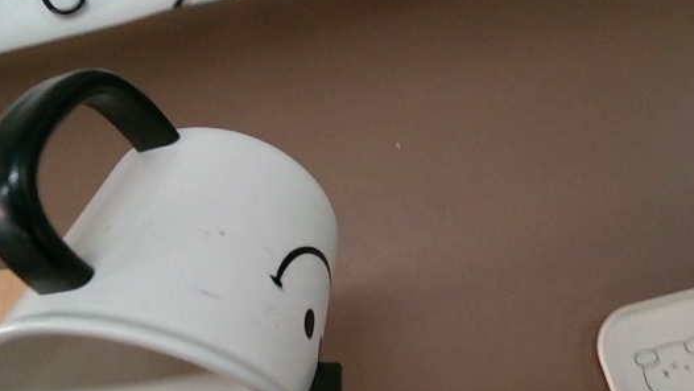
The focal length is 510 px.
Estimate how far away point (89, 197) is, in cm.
44.9
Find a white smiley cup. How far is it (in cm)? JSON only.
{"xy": [172, 313], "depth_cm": 11.2}
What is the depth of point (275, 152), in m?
0.171
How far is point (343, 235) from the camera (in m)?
0.430
